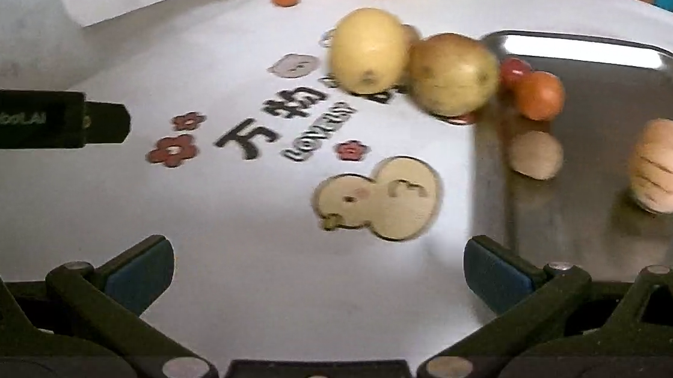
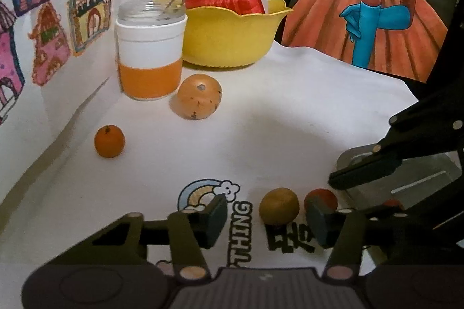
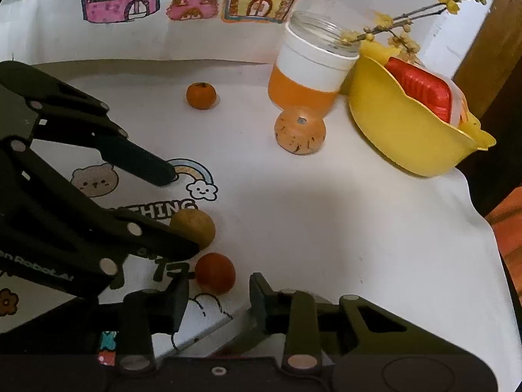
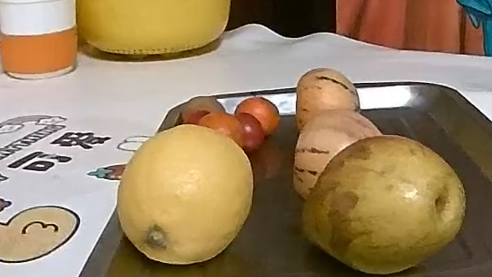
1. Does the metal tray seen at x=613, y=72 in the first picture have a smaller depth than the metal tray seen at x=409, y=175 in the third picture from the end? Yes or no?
No.
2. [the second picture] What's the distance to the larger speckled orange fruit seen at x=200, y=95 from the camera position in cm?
23.5 cm.
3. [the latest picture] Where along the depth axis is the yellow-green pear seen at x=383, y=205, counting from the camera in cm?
21.7 cm.
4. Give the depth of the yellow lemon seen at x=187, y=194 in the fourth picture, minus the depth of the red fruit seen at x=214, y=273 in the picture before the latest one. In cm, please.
8.6 cm.
